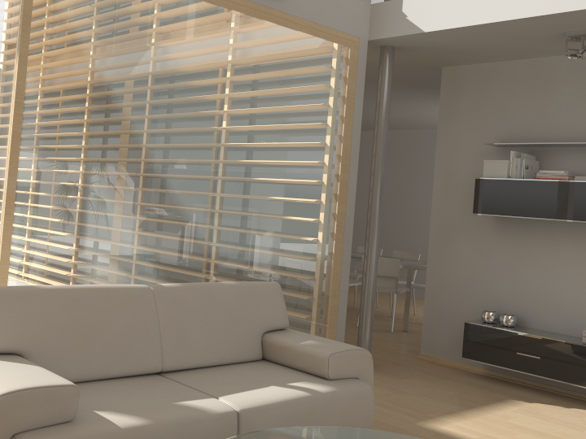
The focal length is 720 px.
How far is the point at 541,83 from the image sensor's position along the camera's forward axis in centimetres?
585

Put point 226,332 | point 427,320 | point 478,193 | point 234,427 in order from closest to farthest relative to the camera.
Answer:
point 234,427 < point 226,332 < point 478,193 < point 427,320

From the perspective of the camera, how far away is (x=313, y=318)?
562 cm

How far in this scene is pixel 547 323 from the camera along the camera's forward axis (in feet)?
18.8

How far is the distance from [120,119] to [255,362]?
1.67m

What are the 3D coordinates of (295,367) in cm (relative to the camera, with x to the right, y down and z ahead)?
(1, 79, 388)

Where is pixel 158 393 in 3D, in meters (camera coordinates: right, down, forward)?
(-0.59, 0.77, 3.26)

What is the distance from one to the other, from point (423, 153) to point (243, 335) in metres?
8.01

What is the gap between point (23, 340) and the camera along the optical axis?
3176 millimetres

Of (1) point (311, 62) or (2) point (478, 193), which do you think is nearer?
(1) point (311, 62)

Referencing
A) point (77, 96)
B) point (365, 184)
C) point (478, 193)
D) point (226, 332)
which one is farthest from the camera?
point (365, 184)

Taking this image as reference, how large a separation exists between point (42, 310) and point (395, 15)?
364 centimetres

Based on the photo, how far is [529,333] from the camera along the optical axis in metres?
5.53

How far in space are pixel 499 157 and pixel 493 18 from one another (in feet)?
4.94

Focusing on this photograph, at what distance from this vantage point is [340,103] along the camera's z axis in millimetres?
5664

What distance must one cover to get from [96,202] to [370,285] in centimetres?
252

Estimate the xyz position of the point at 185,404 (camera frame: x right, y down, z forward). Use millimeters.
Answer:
(-452, 784, 3121)

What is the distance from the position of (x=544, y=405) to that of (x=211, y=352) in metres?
2.75

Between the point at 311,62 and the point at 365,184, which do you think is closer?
the point at 311,62

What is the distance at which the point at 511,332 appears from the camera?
564 centimetres

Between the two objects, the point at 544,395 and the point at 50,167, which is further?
the point at 544,395

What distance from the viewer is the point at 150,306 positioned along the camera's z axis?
3.64 meters

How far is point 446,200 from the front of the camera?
6.51m
